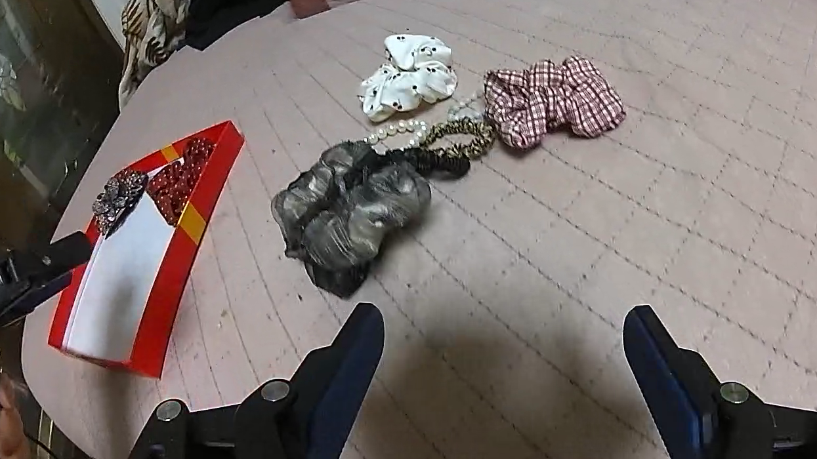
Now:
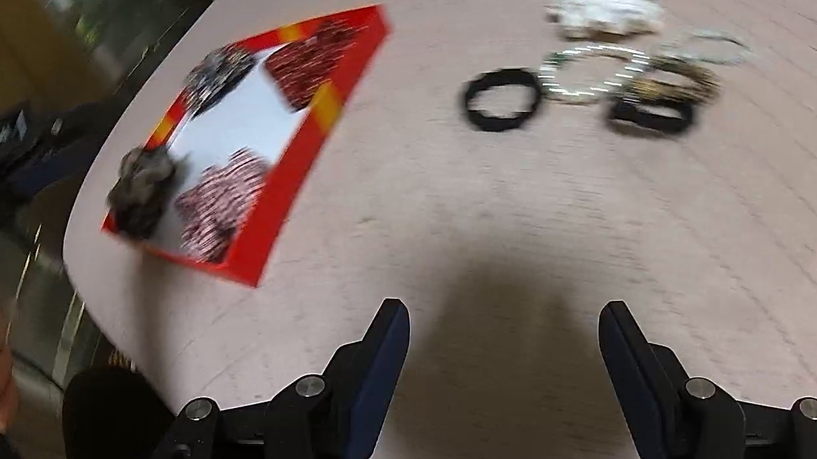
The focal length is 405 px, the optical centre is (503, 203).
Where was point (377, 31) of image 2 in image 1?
[229, 146]
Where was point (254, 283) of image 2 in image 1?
[159, 375]
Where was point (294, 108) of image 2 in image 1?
[171, 224]
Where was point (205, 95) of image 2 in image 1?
[111, 218]
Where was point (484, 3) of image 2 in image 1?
[314, 101]
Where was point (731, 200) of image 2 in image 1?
[499, 246]
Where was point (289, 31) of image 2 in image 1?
[167, 151]
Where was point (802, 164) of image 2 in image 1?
[581, 191]
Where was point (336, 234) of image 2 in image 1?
[207, 328]
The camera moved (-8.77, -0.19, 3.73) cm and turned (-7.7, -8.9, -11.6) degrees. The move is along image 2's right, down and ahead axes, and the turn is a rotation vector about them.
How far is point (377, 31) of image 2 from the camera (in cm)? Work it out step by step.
In image 1: (229, 146)
Lens distortion: too large to triangulate
Depth: about 32.5 cm
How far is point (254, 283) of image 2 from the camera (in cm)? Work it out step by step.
In image 1: (159, 375)
Lens distortion: too large to triangulate
Depth: about 21.4 cm
